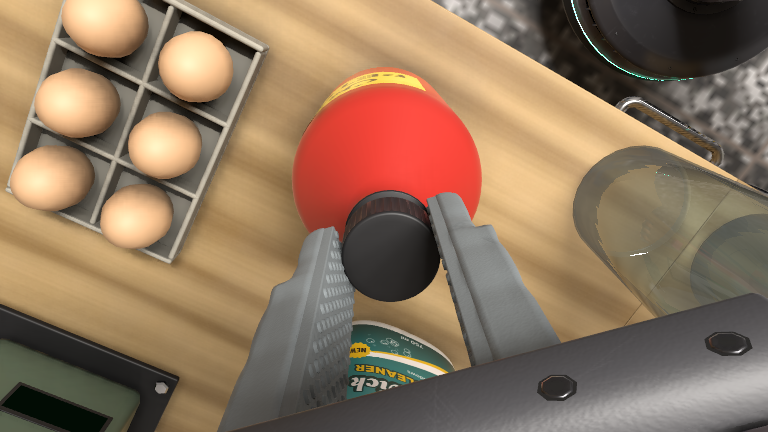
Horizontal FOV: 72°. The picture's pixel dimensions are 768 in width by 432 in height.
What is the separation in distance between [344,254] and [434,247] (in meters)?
0.029

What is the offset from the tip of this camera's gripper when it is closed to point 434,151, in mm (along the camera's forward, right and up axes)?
(36, 19, 36)

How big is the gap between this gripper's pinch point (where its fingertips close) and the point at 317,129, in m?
0.076

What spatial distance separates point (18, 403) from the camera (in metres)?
0.372

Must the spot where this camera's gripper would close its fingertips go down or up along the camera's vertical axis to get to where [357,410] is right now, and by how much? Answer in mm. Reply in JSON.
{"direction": "down", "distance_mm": 17}

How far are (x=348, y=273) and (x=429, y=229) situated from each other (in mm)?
30

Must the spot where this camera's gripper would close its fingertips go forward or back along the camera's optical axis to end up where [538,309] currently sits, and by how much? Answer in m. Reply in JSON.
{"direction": "back", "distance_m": 0.085}

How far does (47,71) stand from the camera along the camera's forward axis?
13.35 inches

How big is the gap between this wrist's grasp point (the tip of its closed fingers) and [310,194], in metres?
0.062

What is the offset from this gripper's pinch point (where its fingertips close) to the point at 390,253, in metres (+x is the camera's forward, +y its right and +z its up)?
(-0.012, 0.000, -0.003)

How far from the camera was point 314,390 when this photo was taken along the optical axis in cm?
10.6

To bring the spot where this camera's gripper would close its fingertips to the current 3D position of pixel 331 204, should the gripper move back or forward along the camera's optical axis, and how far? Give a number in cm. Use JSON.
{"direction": "forward", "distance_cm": 3.5}

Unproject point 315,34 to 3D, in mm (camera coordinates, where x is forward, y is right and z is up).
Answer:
(353, -45, 120)

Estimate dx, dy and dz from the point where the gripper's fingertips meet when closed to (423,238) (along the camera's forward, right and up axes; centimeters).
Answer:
(-1.4, 1.1, 0.2)

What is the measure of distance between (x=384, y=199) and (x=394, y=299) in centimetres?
3.4

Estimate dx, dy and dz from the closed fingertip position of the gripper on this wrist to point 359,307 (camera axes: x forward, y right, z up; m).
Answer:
(0.237, -0.021, -0.063)

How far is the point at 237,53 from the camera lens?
1.157 feet

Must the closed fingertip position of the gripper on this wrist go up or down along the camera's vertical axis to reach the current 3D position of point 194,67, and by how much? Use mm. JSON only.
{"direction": "up", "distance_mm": 94}

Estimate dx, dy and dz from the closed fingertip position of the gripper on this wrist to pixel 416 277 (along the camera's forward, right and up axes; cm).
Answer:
(-0.9, 0.9, -1.1)

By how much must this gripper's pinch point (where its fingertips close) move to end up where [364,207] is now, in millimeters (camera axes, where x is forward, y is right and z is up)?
(-4, -9, 12)
